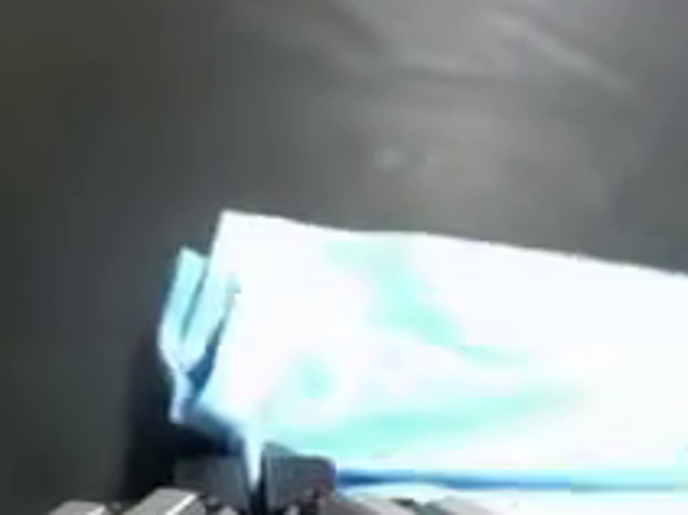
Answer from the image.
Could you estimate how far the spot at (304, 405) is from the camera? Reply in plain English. The spot at (304, 405) appears at a camera distance of 10.6in.
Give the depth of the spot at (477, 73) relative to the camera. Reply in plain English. The range from the camera to the spot at (477, 73) is 17.5in.
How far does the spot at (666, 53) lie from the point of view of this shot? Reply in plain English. From the viewpoint of this photo, the spot at (666, 53) is 18.9in away.
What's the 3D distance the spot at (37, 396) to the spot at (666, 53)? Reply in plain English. The spot at (666, 53) lies at a distance from the spot at (37, 396) of about 13.2in.
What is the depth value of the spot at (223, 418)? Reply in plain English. The estimated depth of the spot at (223, 418) from the camera is 10.3in.
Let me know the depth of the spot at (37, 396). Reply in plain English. The image puts the spot at (37, 396) at a depth of 9.9in.
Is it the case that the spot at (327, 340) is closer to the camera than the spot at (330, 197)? yes
